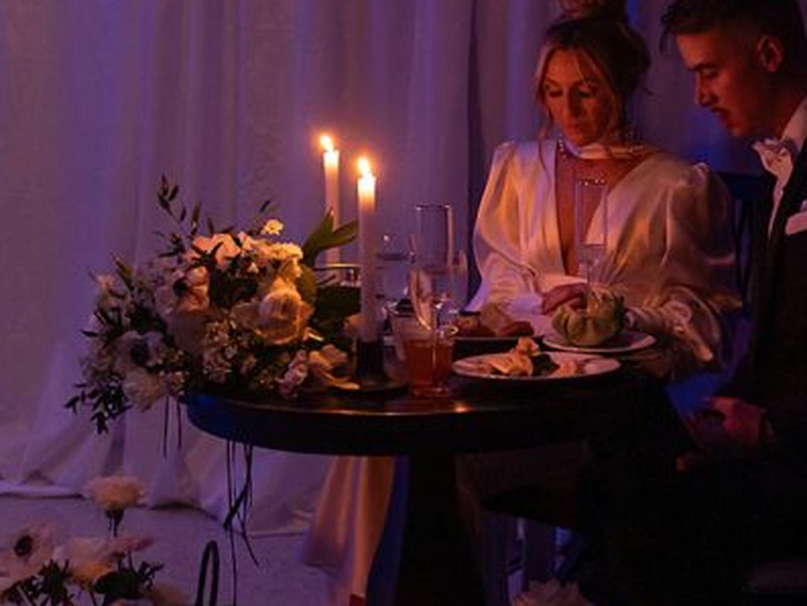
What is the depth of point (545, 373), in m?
2.822
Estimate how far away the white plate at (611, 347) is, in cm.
295.7
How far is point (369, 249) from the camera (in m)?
2.756
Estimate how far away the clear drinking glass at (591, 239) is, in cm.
354.5
